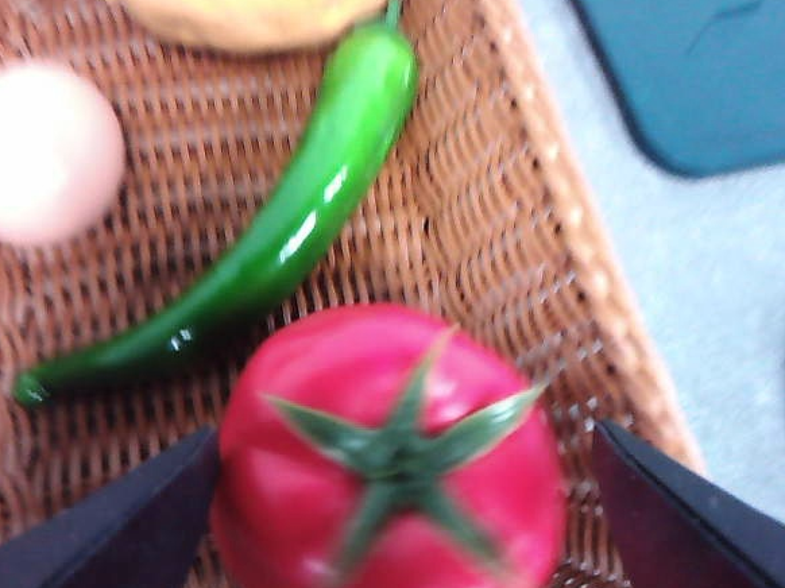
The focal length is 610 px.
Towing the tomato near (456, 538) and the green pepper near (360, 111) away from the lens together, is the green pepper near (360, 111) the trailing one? no
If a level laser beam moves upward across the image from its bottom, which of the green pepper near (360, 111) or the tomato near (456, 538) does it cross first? the tomato
